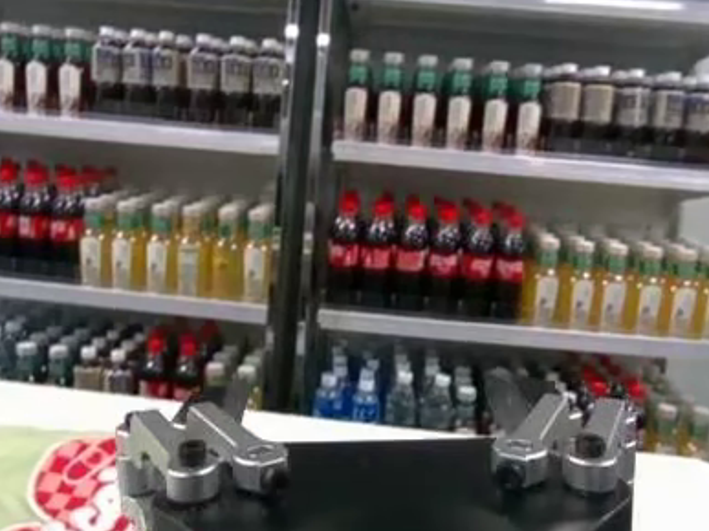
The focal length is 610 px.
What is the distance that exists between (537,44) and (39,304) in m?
1.432

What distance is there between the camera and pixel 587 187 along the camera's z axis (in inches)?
61.96

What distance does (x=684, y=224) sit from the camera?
1556mm

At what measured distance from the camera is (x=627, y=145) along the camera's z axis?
4.216ft

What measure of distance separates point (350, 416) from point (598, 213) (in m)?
0.839

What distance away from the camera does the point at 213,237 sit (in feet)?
4.373

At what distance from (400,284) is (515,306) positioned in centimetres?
25.4

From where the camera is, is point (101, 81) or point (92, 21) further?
point (92, 21)

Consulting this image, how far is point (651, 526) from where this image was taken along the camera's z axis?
446mm

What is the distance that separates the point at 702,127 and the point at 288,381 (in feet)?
3.316

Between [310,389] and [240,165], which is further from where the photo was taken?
[240,165]

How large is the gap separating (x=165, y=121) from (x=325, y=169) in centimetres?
38.7

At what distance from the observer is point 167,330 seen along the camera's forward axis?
4.744 ft

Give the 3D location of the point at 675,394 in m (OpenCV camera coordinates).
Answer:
(0.724, 0.291, 1.366)

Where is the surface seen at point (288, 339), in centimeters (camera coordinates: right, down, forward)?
(-13.1, 14.7, 121.6)

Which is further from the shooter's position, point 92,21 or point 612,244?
point 92,21

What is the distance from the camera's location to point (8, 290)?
1306 millimetres

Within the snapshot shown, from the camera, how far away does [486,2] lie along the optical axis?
4.143ft

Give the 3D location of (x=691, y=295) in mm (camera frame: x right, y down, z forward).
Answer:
(704, 63, 1261)

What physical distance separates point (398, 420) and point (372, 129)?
2.074 feet

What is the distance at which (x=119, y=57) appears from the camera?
131.0 cm
